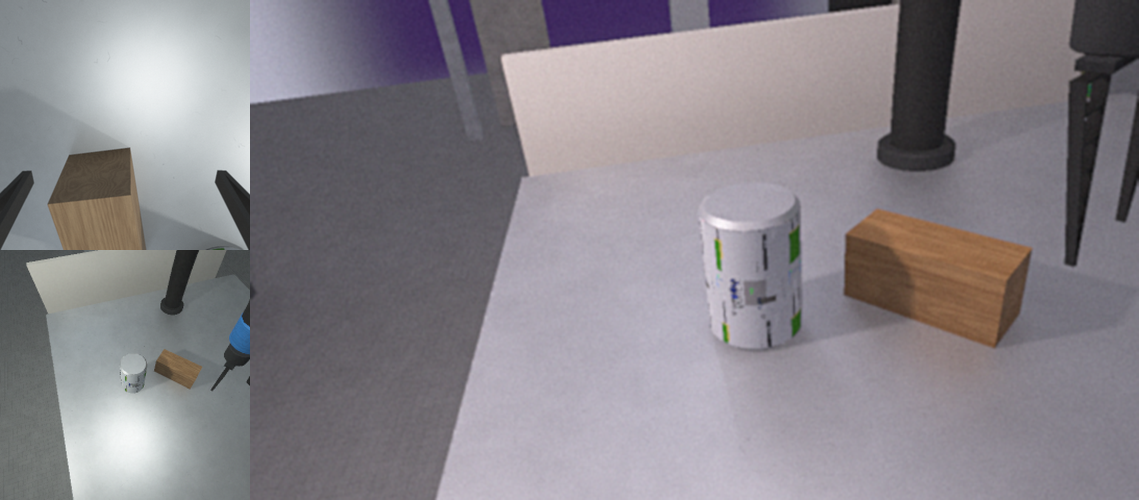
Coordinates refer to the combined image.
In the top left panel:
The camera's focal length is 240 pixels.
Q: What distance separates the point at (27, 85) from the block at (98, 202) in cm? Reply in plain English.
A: Approximately 10 cm.
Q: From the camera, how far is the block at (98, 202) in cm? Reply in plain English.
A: Around 15 cm.
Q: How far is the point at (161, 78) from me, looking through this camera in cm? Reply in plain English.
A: 18 cm or so.
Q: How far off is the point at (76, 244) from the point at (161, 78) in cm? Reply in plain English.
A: About 13 cm apart.
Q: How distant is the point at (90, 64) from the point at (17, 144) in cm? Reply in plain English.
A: Approximately 9 cm.
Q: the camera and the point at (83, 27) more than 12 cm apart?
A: yes
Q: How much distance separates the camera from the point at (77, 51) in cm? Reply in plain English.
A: Close to 17 cm.
